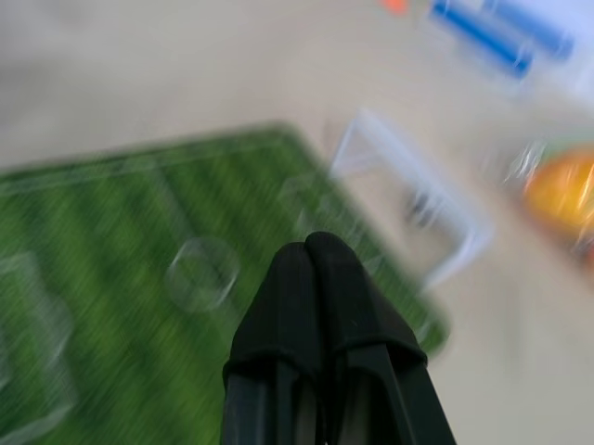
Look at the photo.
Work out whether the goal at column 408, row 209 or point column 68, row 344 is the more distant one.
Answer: the goal at column 408, row 209
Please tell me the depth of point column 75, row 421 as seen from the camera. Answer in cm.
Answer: 14.7 centimetres
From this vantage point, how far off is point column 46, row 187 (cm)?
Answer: 21.1 centimetres
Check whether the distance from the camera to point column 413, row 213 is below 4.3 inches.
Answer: no
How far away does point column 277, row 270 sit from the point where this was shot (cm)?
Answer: 7.6 centimetres
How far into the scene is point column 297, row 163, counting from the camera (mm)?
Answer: 273 millimetres
